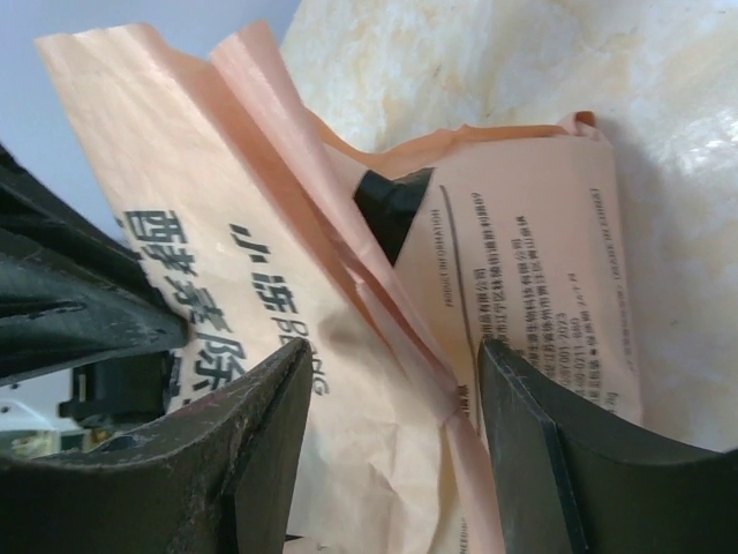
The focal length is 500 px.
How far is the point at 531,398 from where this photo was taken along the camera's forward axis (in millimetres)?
94

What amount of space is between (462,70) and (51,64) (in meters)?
0.20

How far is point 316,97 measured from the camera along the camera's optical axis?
422mm

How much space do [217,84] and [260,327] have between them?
0.250 ft

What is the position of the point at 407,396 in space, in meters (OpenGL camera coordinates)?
(0.012, -0.035, -0.145)

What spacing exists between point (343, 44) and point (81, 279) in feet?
0.96

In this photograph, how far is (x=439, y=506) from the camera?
149 millimetres

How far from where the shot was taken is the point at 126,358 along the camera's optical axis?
444 mm

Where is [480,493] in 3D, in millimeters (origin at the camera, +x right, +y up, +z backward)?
(32, -62, -140)

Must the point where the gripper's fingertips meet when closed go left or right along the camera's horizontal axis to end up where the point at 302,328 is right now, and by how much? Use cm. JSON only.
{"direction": "left", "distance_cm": 2.9}

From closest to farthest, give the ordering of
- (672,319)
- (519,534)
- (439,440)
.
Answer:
(519,534), (439,440), (672,319)

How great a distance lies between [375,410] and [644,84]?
15.7 centimetres

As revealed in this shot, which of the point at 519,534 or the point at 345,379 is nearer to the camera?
the point at 519,534

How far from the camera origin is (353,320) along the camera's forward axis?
0.14 meters

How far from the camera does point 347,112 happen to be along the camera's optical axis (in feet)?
1.23

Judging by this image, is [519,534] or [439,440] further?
[439,440]

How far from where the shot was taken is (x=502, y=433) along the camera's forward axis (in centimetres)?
11.3

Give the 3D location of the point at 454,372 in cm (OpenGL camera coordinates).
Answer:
(2.5, -2.7, -14.1)

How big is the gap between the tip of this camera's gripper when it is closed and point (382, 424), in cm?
2.7

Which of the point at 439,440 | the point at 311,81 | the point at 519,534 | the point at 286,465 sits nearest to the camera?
the point at 519,534

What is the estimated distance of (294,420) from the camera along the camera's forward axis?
0.418ft

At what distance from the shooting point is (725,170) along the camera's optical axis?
0.516ft

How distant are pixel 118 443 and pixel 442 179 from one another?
0.348ft

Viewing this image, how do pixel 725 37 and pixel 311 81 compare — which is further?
pixel 311 81

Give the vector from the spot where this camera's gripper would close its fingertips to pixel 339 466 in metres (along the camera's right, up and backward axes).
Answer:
(-0.019, -0.043, -0.022)

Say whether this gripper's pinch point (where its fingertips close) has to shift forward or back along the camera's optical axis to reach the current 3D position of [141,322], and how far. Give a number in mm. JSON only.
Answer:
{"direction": "forward", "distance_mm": 33}

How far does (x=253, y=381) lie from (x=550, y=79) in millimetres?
192
